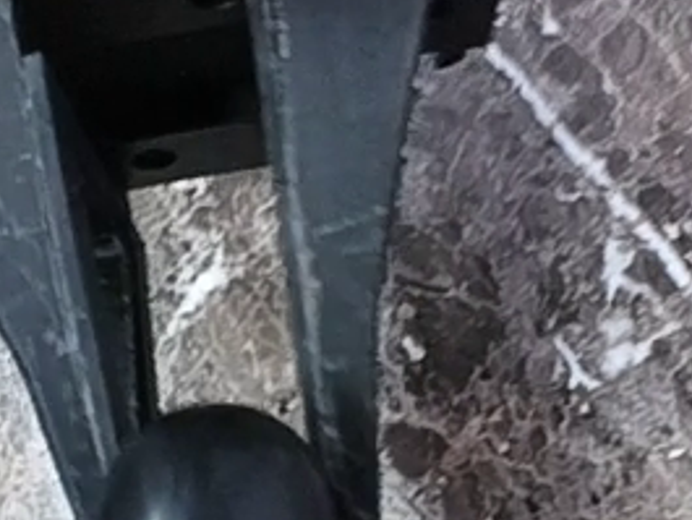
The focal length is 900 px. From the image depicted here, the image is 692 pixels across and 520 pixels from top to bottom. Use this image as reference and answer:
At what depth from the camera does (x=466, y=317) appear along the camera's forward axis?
0.254 m

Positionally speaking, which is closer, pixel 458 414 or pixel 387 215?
pixel 387 215

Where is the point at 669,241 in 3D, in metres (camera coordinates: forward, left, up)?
(0.261, -0.099, 0.007)

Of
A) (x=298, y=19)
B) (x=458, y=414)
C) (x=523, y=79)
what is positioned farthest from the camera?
(x=523, y=79)

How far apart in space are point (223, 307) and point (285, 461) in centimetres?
18.1

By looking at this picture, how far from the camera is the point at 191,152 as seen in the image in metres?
0.149

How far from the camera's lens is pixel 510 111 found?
288 mm

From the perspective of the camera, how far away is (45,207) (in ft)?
0.317

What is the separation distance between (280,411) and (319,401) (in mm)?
148

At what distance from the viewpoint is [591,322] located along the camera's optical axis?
251mm

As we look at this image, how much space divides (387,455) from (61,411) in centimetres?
15.0

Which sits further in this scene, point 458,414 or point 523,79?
point 523,79

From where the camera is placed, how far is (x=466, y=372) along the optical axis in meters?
0.246

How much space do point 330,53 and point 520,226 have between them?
0.176 metres

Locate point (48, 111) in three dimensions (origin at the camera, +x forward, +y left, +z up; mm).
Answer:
(97, 34, 17)

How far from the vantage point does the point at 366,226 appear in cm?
9.9

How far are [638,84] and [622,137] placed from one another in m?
0.024

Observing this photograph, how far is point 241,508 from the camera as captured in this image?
0.076 meters

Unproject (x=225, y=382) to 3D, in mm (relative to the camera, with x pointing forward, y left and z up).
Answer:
(249, 34, -34)

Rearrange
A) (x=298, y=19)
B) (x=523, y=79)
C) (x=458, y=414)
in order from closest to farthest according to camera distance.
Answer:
(x=298, y=19)
(x=458, y=414)
(x=523, y=79)

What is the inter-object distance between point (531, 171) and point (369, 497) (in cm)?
19.3

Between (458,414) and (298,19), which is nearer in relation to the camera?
(298,19)

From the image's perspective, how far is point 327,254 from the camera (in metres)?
0.099
